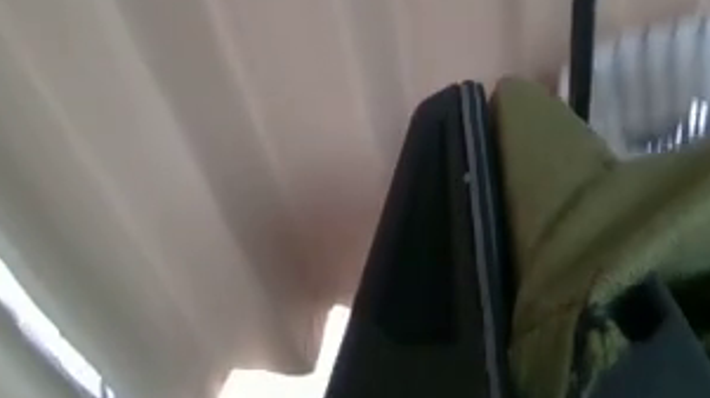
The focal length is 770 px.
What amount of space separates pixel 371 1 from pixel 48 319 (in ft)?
1.47

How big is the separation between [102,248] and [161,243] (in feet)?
0.20

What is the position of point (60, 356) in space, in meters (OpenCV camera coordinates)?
(-0.302, 0.161, 0.839)

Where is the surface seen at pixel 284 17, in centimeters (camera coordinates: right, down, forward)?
(-6.7, -17.5, 73.7)

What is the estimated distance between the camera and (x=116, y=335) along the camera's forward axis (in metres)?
0.88

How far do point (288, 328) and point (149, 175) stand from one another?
333 millimetres

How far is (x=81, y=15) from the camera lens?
62.4 centimetres

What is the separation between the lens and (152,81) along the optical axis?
677mm

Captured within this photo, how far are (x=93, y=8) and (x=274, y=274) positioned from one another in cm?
42.4

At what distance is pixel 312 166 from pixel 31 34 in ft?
1.12

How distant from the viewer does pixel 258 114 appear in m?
0.82

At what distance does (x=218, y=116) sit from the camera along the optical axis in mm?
777

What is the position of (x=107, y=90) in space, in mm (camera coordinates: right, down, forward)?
(-214, -96, 687)

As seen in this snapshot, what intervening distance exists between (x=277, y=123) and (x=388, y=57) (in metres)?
0.14

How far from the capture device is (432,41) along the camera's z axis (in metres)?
0.87

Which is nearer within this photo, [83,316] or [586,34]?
[586,34]

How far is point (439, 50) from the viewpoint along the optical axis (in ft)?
2.88

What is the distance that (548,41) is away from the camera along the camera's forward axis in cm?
94.7

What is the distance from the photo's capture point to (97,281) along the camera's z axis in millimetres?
822
